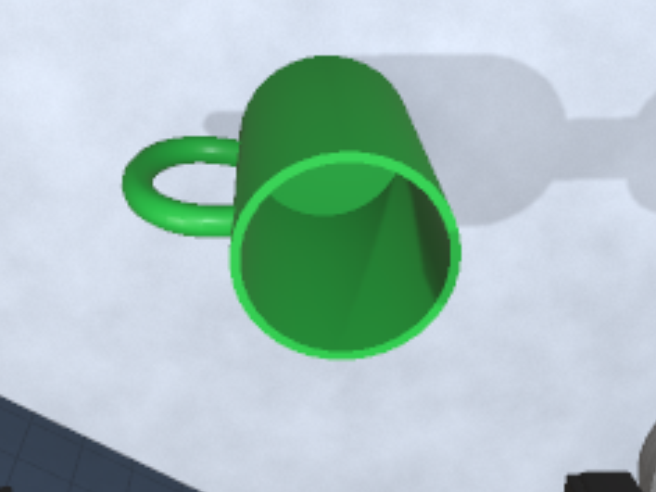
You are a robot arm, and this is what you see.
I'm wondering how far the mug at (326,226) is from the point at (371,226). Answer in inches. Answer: ~0.8 inches
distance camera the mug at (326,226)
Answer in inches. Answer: ~14.4 inches
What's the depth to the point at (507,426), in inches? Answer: ~16.9 inches
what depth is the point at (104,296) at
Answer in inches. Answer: ~15.3 inches
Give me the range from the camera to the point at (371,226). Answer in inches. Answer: ~14.0 inches
